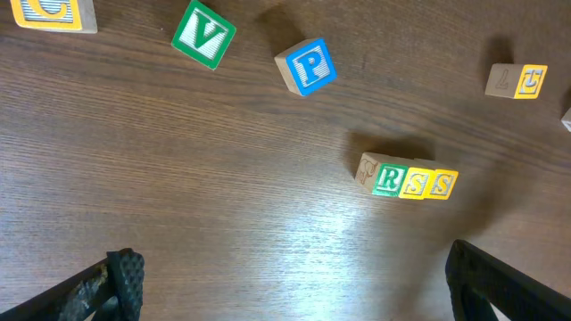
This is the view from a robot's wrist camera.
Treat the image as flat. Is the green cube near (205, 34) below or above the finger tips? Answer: above
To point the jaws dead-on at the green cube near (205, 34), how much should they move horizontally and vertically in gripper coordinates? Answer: left: 0.049 m, up: 0.064 m
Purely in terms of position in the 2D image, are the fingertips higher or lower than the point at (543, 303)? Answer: higher
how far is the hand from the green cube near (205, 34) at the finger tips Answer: 0.146 m
